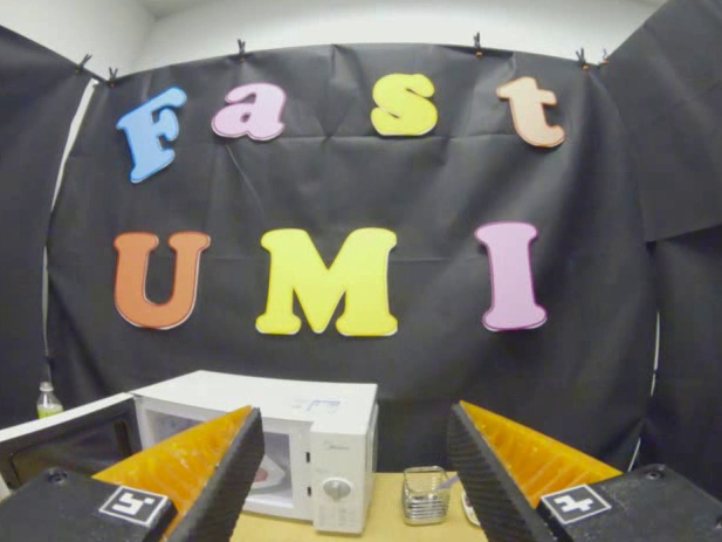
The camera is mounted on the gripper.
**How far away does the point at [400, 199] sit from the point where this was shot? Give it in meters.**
0.947 meters

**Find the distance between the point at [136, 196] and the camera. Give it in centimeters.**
96.1 centimeters

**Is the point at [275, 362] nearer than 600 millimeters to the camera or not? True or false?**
false

